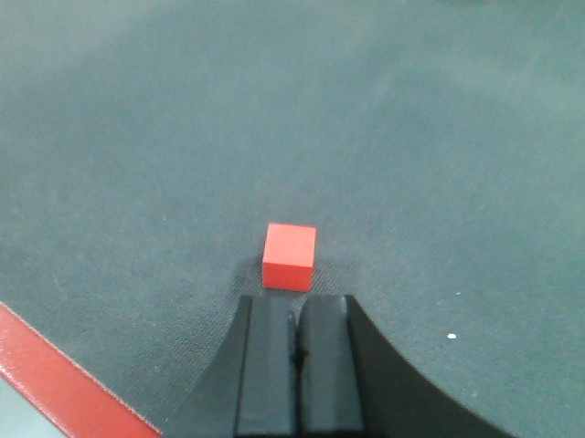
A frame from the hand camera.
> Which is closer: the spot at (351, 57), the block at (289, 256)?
It's the block at (289, 256).
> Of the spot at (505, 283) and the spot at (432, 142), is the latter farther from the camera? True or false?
True.
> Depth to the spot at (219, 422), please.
The camera is 7.1 cm from the spot at (219, 422).
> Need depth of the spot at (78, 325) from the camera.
That's 30.4 cm.
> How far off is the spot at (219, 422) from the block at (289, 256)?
It comes to 23.2 cm.
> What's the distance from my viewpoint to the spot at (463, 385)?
Roughly 28.2 cm.
